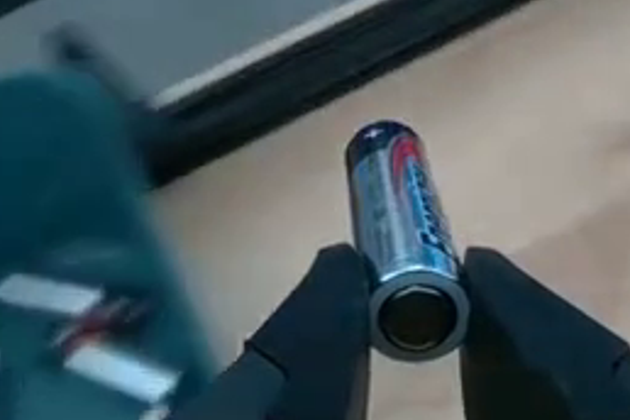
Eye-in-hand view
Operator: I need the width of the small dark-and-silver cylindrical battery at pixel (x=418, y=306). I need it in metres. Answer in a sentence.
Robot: Measured across, the small dark-and-silver cylindrical battery at pixel (x=418, y=306) comes to 0.012 metres.
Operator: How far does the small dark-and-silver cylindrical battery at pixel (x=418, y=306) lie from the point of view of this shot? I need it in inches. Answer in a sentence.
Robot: The distance between the lens and the small dark-and-silver cylindrical battery at pixel (x=418, y=306) is 3.8 inches.
